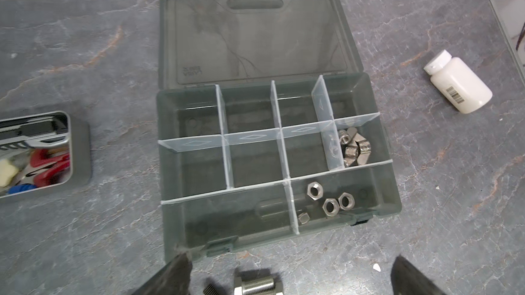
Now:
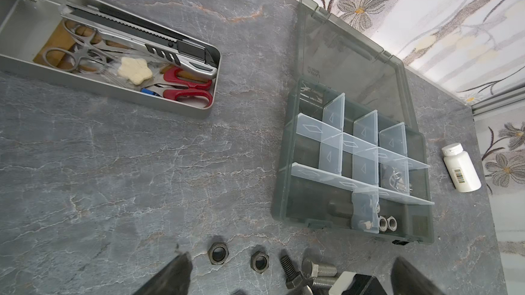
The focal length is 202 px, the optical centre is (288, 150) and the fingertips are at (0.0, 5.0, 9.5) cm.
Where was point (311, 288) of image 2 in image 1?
out of view
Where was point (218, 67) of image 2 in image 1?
[69, 130]
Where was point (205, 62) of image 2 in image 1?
[56, 132]
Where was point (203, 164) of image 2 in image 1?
[99, 227]
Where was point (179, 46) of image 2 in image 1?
[24, 131]
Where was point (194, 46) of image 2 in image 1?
[39, 122]
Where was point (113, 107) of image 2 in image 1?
[0, 213]
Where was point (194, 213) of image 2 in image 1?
[102, 276]
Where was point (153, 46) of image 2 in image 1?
[1, 144]
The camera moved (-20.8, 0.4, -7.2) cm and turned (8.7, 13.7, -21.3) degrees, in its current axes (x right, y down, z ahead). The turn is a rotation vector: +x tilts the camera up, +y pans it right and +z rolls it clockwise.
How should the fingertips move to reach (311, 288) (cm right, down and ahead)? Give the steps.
In image 1: out of view, so can't triangulate
Depth by eye ≈ 26.9 cm
Right of the camera ≈ 3.1 cm
Down from the camera ≈ 17.3 cm
Offset = (right, down, depth) - fingertips = (3.1, 17.3, 26.9) - (0.0, 5.0, 9.5) = (3.1, 12.3, 17.4) cm
Would the fingertips close on that exact spot? no
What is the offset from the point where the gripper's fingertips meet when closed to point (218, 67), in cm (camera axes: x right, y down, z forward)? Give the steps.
In image 1: (69, 130)
Lens distortion: small
With the camera's turn undone = (69, 130) rotated by (-8.7, -13.7, 21.3) degrees = (-32, 45)
Disparity in x = -32 - 218 = -250 px
Pixels from centre = -32 - 288 = -320 px
Depth = (focal length × move right - pixels from centre × move ahead) / disparity = (202 × (-20.8) - (-320) × (-7.2)) / (-250) = (-4201.6 - 2304) / (-250) = -6505.6 / (-250) = 26.0 cm
Right of the camera ≈ -9.1 cm
Down from the camera ≈ -10.1 cm
Offset = (right, down, depth) - fingertips = (-9.1, -10.1, 26.0) - (0.0, 5.0, 9.5) = (-9.1, -15.1, 16.5) cm
Would the fingertips close on that exact spot? no
